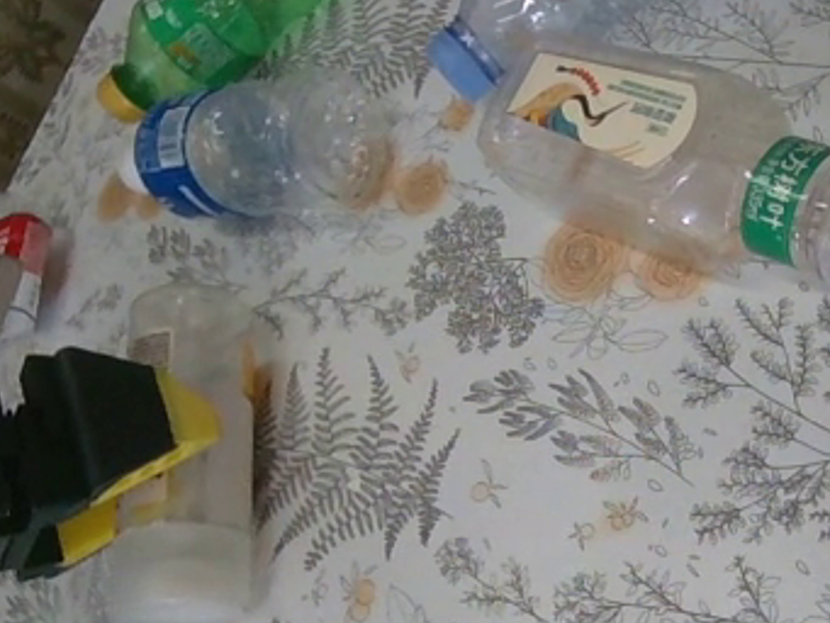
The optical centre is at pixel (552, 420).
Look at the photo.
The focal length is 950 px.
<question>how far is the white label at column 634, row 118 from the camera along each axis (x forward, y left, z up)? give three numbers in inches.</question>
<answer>[12.5, -1.1, 4.0]</answer>
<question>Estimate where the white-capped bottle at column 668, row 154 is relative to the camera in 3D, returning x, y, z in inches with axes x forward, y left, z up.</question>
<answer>[12.1, -1.5, 3.4]</answer>
